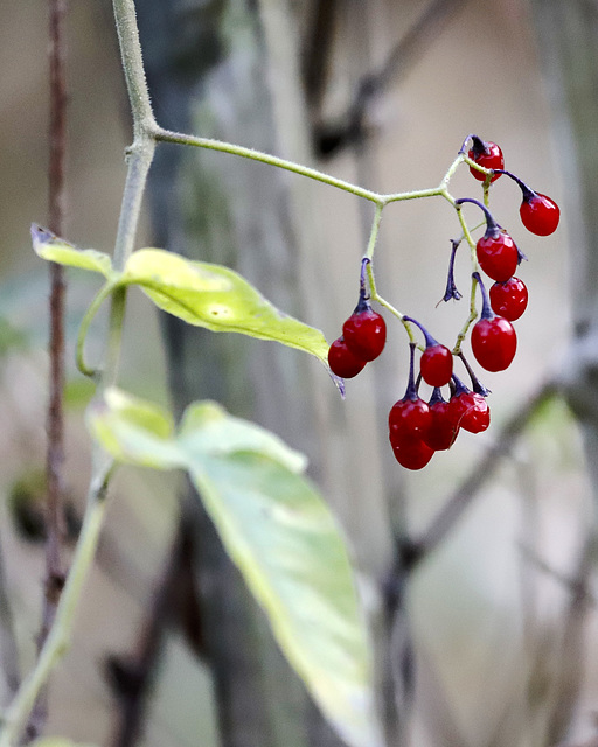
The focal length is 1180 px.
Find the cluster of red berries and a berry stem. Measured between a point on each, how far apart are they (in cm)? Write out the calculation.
Cluster of red berries: pixel (436, 357), depth ≈ 25.8 cm
Berry stem: pixel (468, 319), depth ≈ 26.3 cm
Offset in the image plane ≈ 1.2 cm
Depth offset = 26.3 - 25.8 = 0.5 cm
Straight-line distance = sqrt(offset in the image plane^2 + depth offset^2) = sqrt(1.2^2 + 0.5^2) = 1.3 cm
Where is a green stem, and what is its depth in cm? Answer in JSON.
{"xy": [266, 159], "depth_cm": 22.2}
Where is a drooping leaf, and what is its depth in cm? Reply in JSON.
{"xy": [193, 292], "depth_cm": 22.6}
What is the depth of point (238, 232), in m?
0.381
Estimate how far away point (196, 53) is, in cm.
37.4
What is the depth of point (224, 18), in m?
0.374
